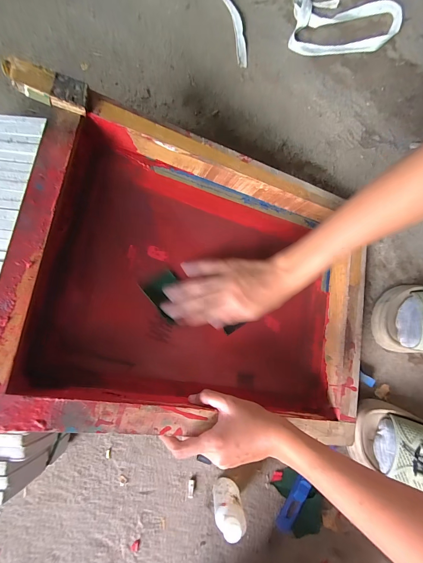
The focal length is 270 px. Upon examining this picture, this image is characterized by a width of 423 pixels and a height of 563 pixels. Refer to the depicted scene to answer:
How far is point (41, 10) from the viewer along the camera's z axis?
0.565 meters

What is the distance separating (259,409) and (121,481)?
24.3cm

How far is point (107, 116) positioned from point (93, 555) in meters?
0.567

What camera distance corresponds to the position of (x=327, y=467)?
0.230 meters

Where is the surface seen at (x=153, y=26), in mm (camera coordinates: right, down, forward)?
(-119, -508, 571)

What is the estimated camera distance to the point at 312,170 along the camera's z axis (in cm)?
50.1

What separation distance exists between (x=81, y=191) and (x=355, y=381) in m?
0.439

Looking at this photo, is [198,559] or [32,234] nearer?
[32,234]

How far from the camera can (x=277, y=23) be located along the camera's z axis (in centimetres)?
59.8

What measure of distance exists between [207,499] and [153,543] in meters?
0.091

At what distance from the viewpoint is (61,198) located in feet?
0.990

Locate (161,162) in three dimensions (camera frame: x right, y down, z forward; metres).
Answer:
(-0.068, -0.156, 0.368)

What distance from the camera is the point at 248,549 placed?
35.4 centimetres

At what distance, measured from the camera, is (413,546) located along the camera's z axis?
170 millimetres

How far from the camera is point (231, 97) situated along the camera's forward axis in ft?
1.765

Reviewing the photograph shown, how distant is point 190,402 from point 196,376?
35 mm

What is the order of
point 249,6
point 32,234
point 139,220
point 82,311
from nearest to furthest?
point 32,234 → point 82,311 → point 139,220 → point 249,6

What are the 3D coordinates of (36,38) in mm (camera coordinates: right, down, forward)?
(-361, -495, 571)

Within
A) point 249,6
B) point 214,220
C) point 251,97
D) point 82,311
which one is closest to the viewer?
point 82,311

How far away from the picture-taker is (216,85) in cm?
54.5

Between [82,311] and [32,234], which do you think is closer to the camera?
[32,234]

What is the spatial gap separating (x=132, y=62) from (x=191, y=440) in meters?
0.667

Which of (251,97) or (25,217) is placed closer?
(25,217)
